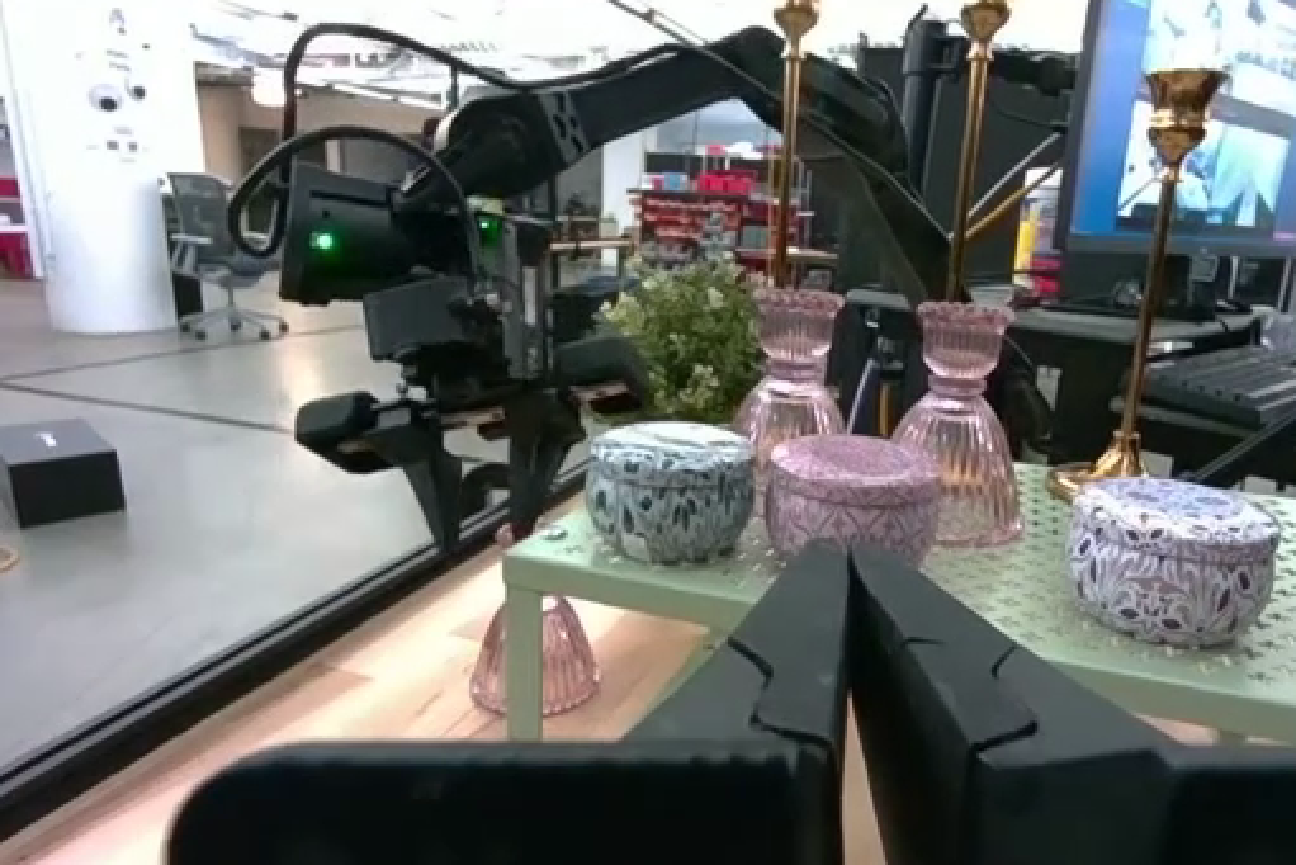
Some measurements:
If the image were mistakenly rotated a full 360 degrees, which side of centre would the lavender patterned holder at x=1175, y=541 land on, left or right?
right

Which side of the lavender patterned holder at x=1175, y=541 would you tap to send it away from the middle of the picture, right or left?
left

